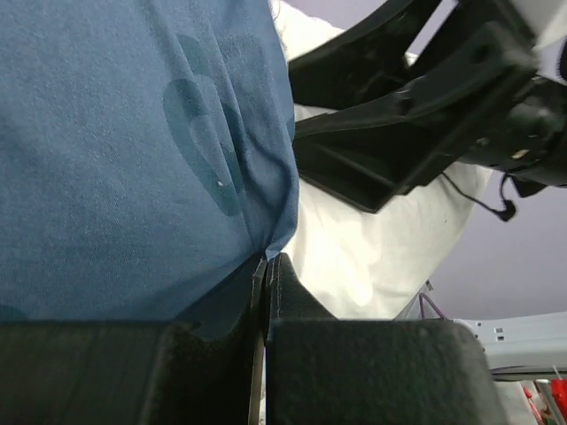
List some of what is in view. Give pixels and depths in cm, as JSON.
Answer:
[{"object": "pillow", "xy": [363, 257], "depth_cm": 19.9}]

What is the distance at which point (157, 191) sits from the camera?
11.4 cm

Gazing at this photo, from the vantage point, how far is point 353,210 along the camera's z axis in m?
0.197

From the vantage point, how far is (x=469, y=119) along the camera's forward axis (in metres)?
0.144

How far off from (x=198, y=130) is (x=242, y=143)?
0.020 metres

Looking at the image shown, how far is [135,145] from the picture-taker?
109mm

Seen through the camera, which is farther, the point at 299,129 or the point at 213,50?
the point at 299,129

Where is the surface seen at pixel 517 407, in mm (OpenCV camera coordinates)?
(550, 453, 817)

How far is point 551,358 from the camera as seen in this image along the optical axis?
0.406 m

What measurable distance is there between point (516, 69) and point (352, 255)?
111mm

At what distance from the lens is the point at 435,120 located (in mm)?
153

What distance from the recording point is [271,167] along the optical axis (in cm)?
14.5

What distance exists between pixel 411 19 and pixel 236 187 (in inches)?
5.06

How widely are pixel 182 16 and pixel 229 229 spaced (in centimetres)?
7.8

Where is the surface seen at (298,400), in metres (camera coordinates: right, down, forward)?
(0.001, 0.015, 0.029)

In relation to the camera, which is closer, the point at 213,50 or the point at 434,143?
the point at 213,50

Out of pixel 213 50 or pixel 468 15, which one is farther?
pixel 468 15

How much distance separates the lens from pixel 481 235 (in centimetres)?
72.1
